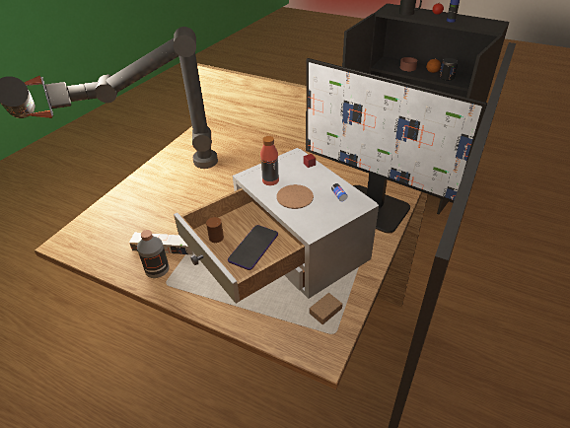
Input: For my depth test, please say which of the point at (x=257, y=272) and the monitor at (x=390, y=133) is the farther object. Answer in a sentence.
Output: For the point at (x=257, y=272) versus the monitor at (x=390, y=133), the deeper object is the monitor at (x=390, y=133).
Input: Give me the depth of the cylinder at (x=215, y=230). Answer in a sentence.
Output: Along the camera's viewing axis, the cylinder at (x=215, y=230) is 1.22 meters out.
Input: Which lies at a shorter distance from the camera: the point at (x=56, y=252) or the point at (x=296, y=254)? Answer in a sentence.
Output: Checking the point at (x=56, y=252) against the point at (x=296, y=254), the one with less depth is the point at (x=296, y=254).
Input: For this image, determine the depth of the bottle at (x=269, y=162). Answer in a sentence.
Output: The z-distance from the camera to the bottle at (x=269, y=162) is 1.23 meters.
